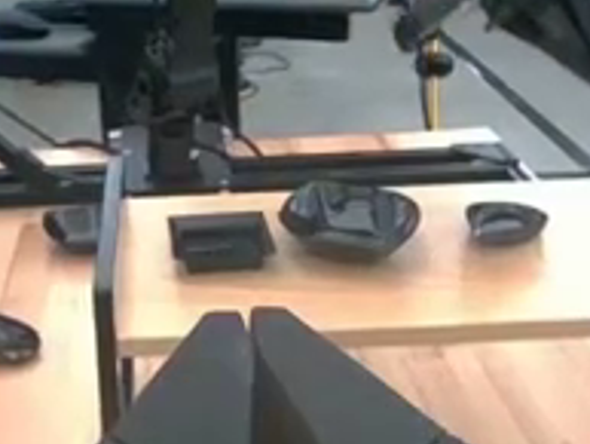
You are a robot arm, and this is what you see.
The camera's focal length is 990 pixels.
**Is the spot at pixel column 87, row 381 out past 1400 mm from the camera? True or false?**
False

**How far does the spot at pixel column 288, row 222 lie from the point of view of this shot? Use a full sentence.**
The z-distance from the camera to the spot at pixel column 288, row 222 is 628 mm.

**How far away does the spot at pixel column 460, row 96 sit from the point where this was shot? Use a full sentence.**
The distance from the camera to the spot at pixel column 460, row 96 is 3862 mm.

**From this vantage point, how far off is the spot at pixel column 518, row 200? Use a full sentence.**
The camera sees the spot at pixel column 518, row 200 at a depth of 706 mm.

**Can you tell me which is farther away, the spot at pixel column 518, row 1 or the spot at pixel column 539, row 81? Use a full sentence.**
Comparing how far the spot at pixel column 518, row 1 and the spot at pixel column 539, row 81 are from the camera, the farther is the spot at pixel column 539, row 81.

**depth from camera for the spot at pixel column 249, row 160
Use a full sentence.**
From the lens, the spot at pixel column 249, row 160 is about 1127 mm away.

